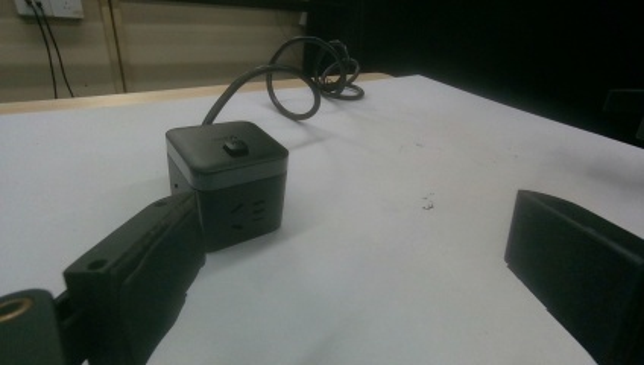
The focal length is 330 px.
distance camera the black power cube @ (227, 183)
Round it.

18 cm.

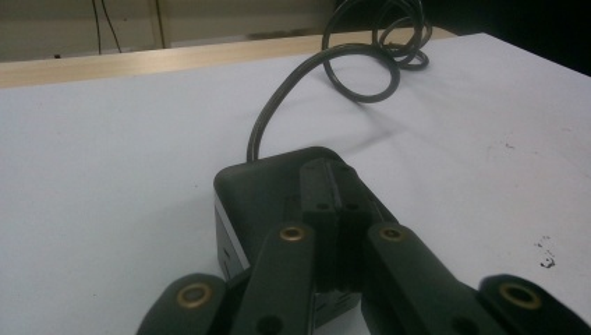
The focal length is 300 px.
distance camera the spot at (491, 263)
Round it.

18 cm.

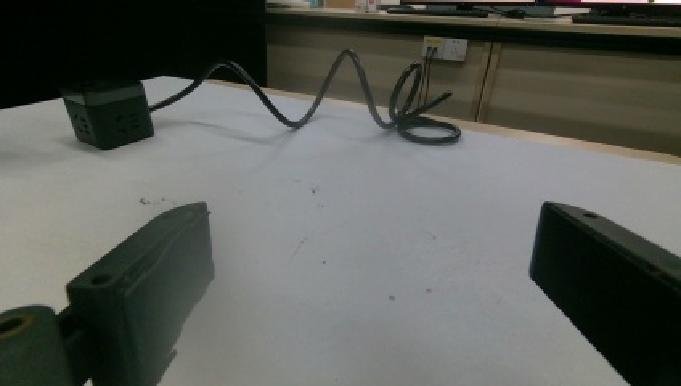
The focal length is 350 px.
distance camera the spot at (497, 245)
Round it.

23 cm.

